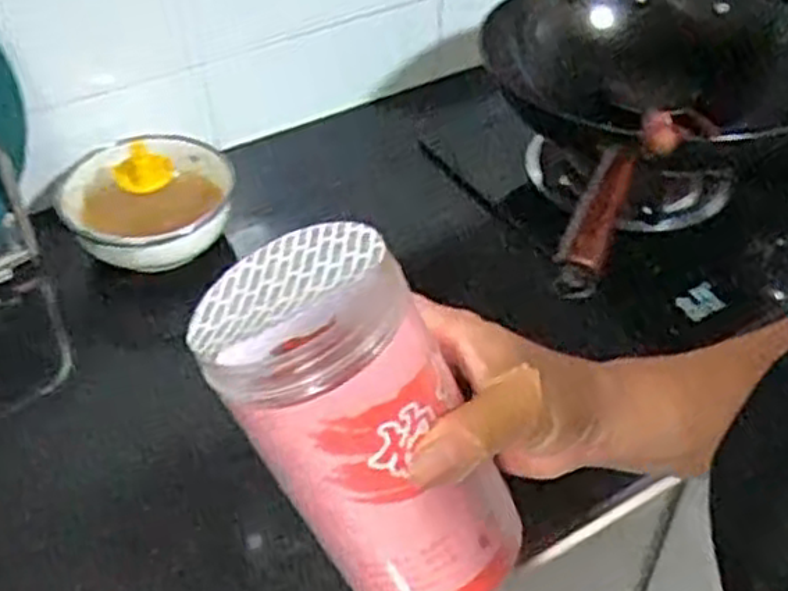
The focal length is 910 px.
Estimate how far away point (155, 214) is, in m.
0.81
